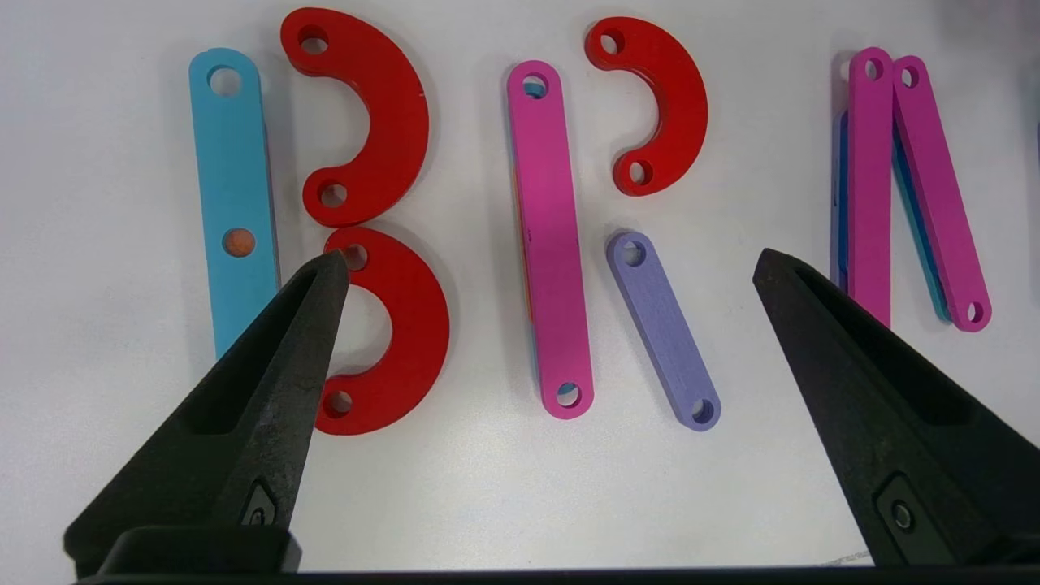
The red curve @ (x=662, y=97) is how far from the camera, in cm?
Its depth is about 20.7 cm.

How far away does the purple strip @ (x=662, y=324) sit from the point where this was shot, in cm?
Its depth is about 20.8 cm.

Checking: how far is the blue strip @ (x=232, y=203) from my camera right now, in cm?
That's 16.5 cm.

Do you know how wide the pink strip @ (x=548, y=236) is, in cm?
The pink strip @ (x=548, y=236): about 2.1 cm.

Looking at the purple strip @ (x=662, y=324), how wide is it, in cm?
It's about 2.0 cm across.

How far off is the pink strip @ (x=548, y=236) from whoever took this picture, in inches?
7.7 in.

